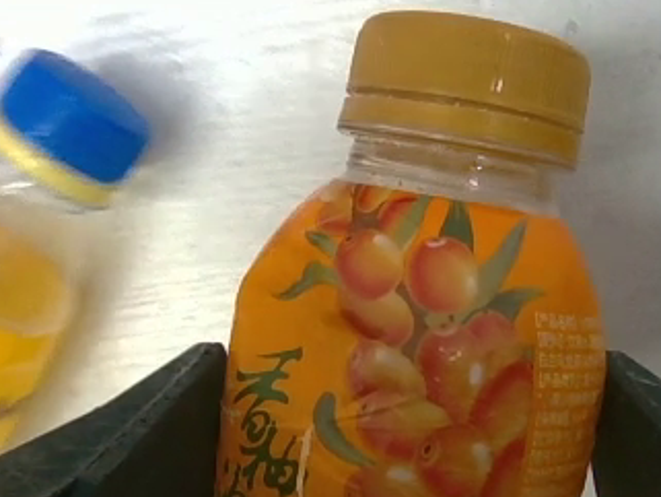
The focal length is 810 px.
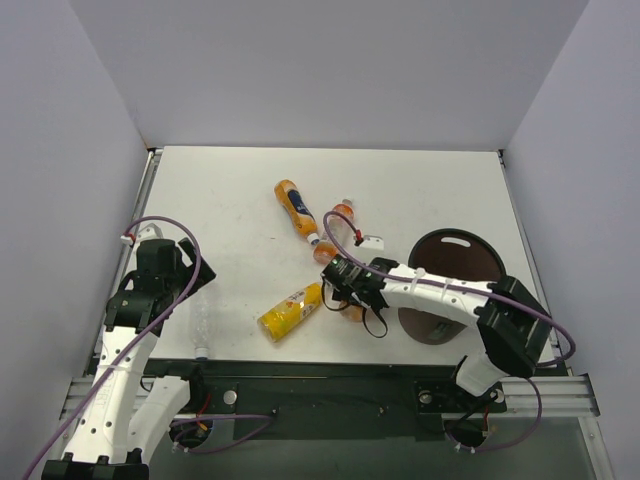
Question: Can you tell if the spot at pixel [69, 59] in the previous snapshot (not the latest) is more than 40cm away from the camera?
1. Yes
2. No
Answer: 2.

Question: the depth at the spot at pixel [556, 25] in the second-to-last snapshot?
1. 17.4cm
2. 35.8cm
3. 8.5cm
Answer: 1.

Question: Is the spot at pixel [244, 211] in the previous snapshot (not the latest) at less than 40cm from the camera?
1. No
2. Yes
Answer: 2.

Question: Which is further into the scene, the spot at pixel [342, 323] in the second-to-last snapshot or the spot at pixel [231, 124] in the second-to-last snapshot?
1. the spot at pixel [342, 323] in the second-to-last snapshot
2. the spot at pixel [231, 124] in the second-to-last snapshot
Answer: 2.

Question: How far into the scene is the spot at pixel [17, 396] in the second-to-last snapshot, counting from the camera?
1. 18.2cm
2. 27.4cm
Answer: 1.

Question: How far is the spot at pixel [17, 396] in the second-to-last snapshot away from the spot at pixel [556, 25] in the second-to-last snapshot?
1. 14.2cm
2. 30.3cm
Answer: 1.

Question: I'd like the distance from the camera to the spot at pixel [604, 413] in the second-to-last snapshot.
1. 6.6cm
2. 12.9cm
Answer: 2.

